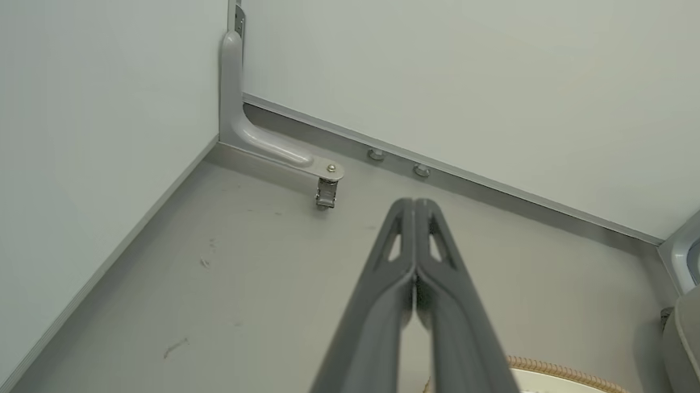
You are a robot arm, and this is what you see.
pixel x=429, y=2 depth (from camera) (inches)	20.9
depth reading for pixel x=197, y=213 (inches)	23.4
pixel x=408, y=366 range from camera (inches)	20.1
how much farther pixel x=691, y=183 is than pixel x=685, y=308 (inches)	4.1
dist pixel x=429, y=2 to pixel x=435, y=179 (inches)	13.9
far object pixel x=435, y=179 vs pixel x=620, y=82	pixel x=435, y=179
